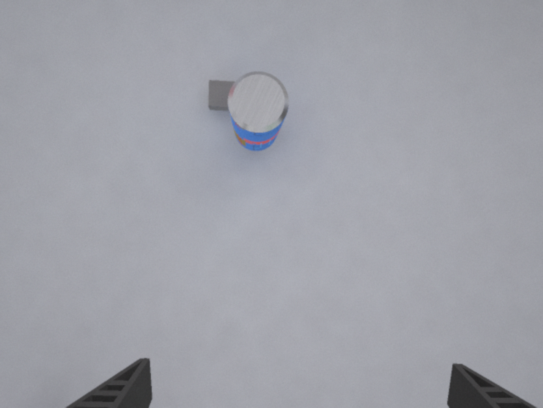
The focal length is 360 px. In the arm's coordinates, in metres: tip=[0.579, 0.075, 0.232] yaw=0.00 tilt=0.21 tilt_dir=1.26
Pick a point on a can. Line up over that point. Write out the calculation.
Can: at (257, 109)
Going straight down, the gripper lands at: (263, 246)
Gap right in the picture ≈ -0.013 m
Gap up in the picture ≈ 0.137 m
Picture right, in the arm's axes = (cos(yaw), sin(yaw)) = (cos(0.00), sin(0.00)) = (1.000, 0.000)
Picture up, in the arm's axes = (-sin(yaw), cos(yaw)) = (0.000, 1.000)
Move = gap right × picture right + gap up × picture up = -0.013 × (1.000, 0.000) + 0.137 × (0.000, 1.000) = (-0.013, 0.137) m
New position = tip + move = (0.579, 0.075) + (-0.013, 0.137) = (0.566, 0.212) m
Length of the move = √((-0.013)² + 0.137²) = 0.138 m
Lined up to begin with (within 0.02 m)? 0.138 ≥ 0.02, so no
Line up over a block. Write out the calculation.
Block: at (219, 94)
Going straight down, the gripper lands at: (263, 246)
Gap right in the picture ≈ -0.056 m
Gap up in the picture ≈ 0.180 m
Picture right, in the arm's axes = (cos(yaw), sin(yaw)) = (cos(0.00), sin(0.00)) = (1.000, 0.000)
Picture up, in the arm's axes = (-sin(yaw), cos(yaw)) = (0.000, 1.000)
Move = gap right × picture right + gap up × picture up = -0.056 × (1.000, 0.000) + 0.180 × (0.000, 1.000) = (-0.056, 0.180) m
New position = tip + move = (0.579, 0.075) + (-0.056, 0.180) = (0.523, 0.255) m
Length of the move = √((-0.056)² + 0.180²) = 0.189 m
Lined up to begin with (within 0.02 m)? 0.189 ≥ 0.02, so no
